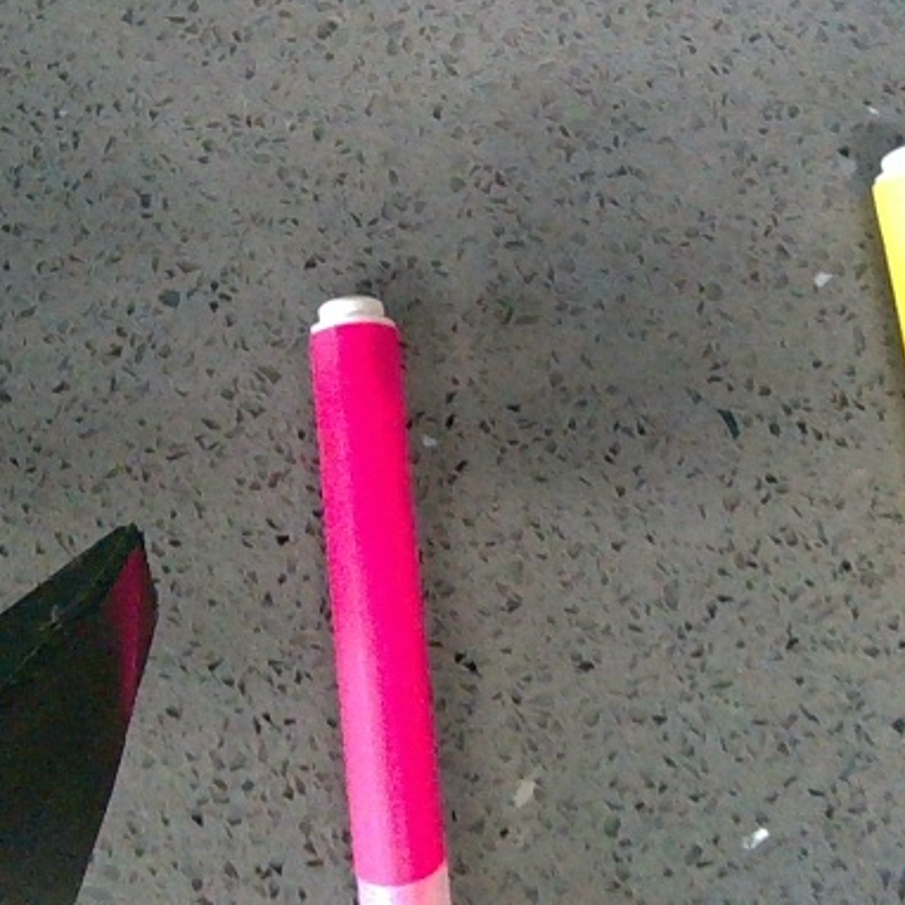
does the gripper's pointing line pass within 1cm of the pink pen at pixel column 356, row 342
A. Yes
B. No
B
